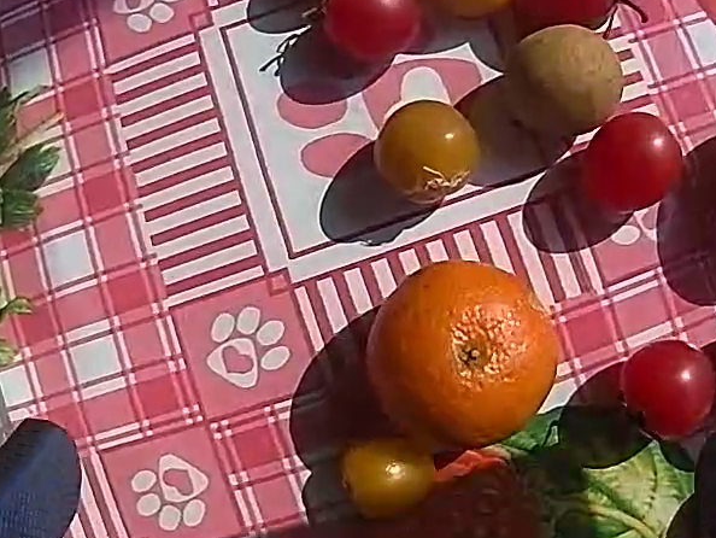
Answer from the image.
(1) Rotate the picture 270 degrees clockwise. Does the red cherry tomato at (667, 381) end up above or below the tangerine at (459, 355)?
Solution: above
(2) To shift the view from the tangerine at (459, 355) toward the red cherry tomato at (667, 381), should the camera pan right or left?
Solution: right
